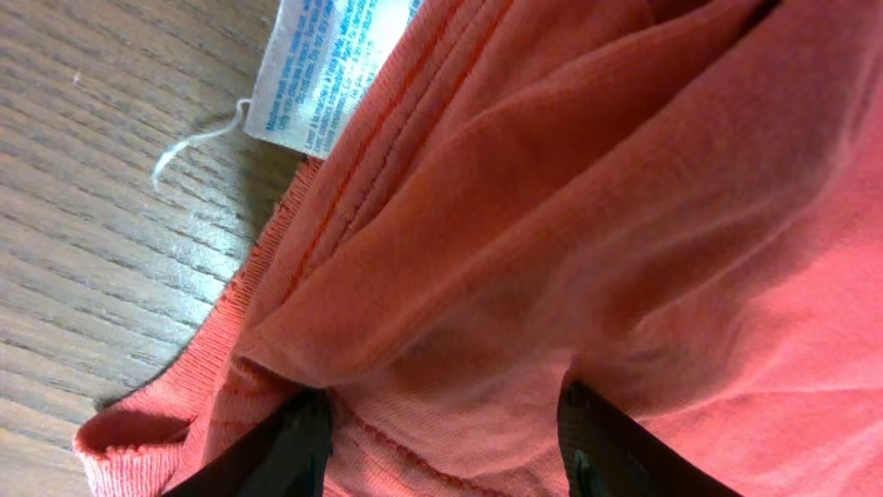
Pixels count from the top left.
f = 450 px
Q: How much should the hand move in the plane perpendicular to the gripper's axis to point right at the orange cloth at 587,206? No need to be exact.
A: 2cm to the right; 5cm up.
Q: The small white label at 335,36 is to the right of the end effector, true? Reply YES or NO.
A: NO.
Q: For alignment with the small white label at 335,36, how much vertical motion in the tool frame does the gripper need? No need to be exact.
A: 7cm up.
